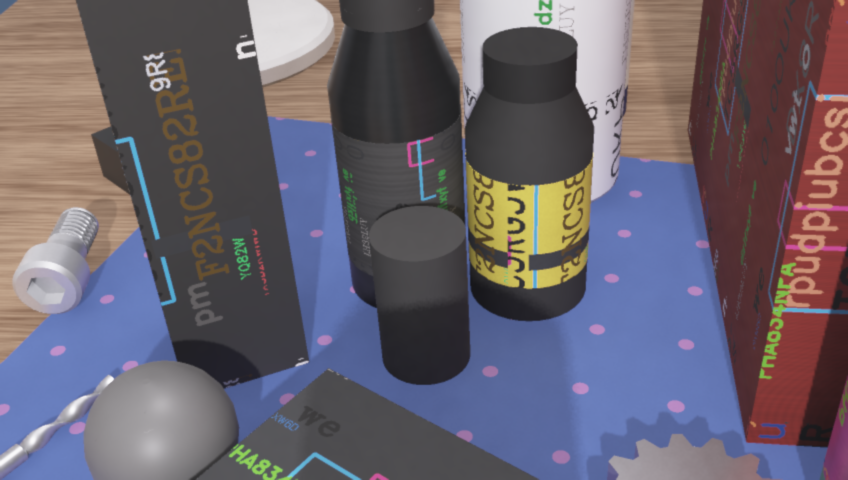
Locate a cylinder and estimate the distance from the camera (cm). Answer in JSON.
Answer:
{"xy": [421, 293], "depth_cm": 28.7}

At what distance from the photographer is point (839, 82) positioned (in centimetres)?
21.2

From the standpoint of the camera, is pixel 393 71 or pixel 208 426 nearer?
pixel 208 426

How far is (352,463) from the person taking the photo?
245 millimetres

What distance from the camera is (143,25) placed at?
240mm

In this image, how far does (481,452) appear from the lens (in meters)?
0.25

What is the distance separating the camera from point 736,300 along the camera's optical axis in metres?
0.30

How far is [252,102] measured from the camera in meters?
0.26

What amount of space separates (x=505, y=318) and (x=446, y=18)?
0.29 meters

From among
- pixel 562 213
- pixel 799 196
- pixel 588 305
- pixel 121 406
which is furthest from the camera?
pixel 588 305

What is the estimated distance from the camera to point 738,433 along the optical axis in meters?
0.28

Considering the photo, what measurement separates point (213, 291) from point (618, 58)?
0.582ft

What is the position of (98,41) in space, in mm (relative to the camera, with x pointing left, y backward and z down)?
(83, -237, -50)

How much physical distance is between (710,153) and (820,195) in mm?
140

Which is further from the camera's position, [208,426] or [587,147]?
[587,147]

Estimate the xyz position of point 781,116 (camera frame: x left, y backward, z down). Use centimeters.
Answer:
(-9.5, -24.8, -3.3)

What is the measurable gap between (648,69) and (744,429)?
0.26 m

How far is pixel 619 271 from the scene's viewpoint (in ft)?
1.16
